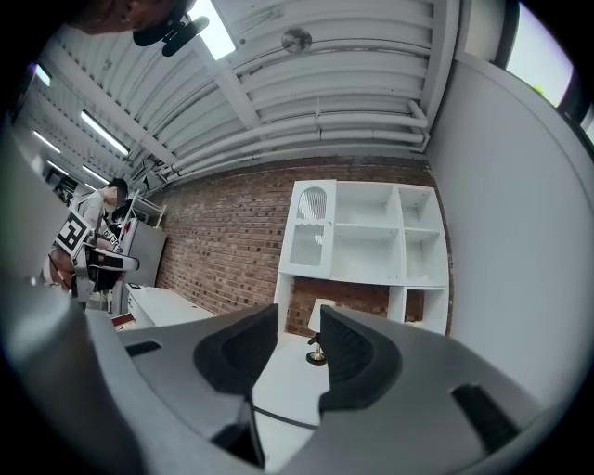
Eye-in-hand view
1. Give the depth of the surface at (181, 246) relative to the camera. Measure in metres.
about 1.68 metres
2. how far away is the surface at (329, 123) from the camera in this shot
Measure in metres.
about 1.06 metres
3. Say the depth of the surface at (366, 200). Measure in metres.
about 1.04 metres
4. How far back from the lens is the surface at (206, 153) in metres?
about 1.52 metres
